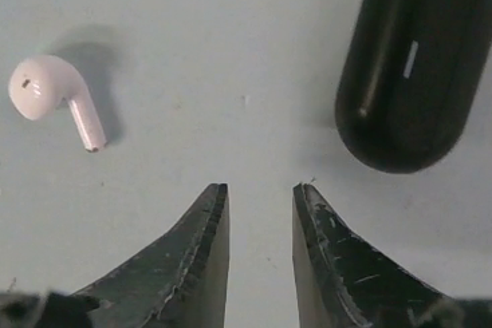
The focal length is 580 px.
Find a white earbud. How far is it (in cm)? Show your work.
Position in the image: (46, 83)
Edge pixels: (13, 72), (99, 117)
Apparent size = sqrt((99 - 13)^2 + (117 - 72)^2) = 97 px
Physical size: about 2.5 cm
Depth = focal length * physical size / apparent size = 580 * 2.5 / 97 = 14.9 cm
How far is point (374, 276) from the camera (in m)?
0.086
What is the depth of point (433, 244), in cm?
19.7
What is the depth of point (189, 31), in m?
0.164
